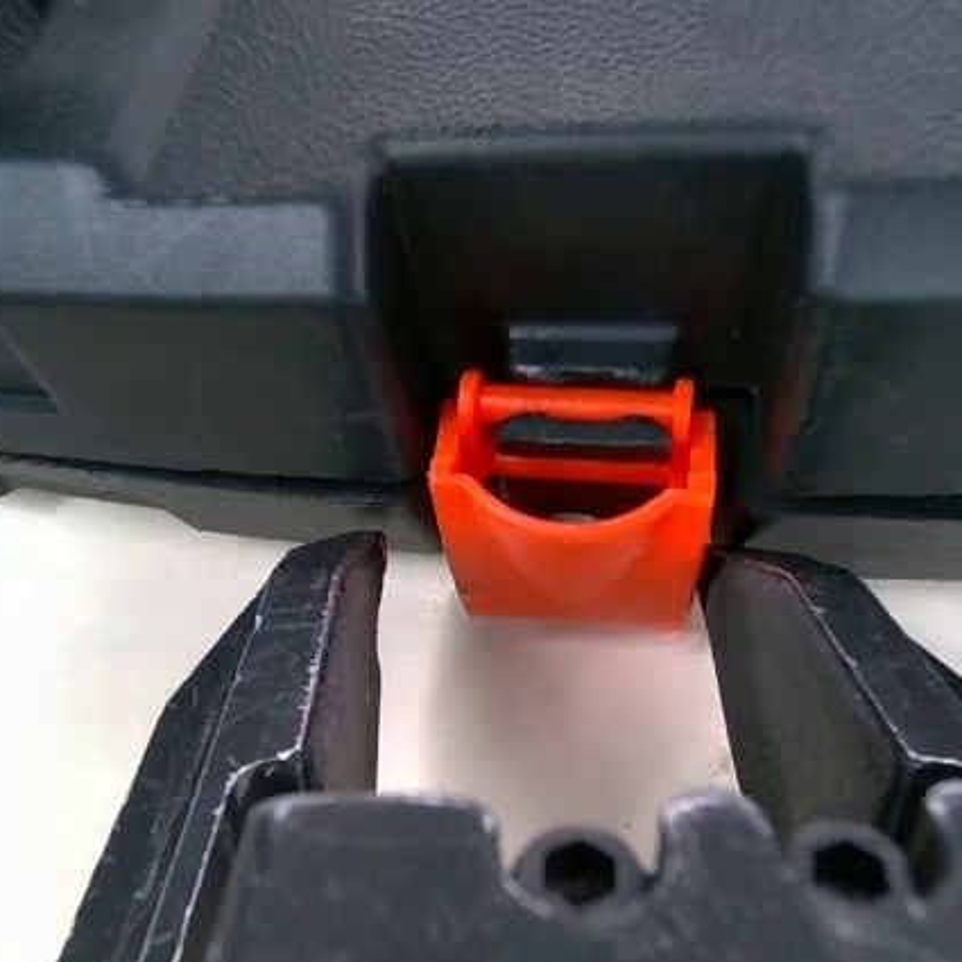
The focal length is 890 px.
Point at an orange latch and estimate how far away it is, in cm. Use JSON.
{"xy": [623, 567], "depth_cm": 9.3}
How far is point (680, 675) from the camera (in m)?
0.11
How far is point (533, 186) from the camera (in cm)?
6.9
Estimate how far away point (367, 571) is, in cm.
9.7
